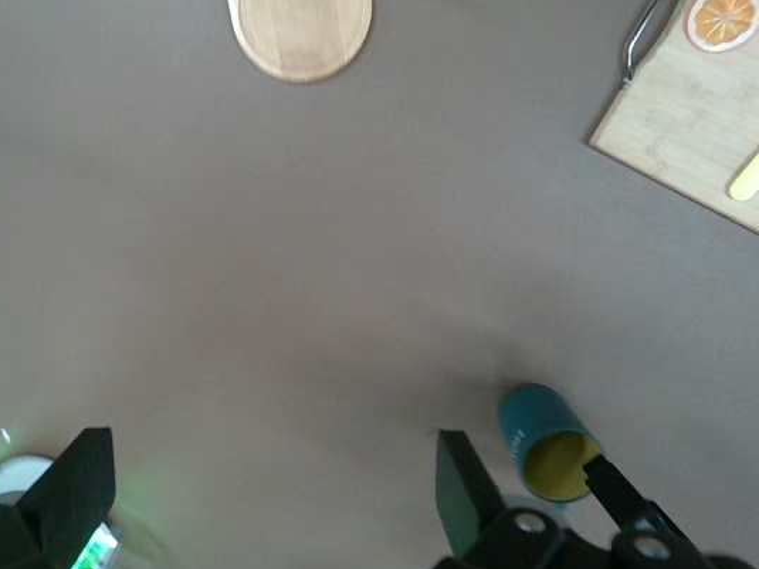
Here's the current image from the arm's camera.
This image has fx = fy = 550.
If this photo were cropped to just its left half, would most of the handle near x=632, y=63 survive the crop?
no
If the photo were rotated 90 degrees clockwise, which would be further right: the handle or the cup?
the handle
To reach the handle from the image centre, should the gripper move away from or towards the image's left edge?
away from
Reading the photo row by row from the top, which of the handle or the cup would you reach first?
the handle
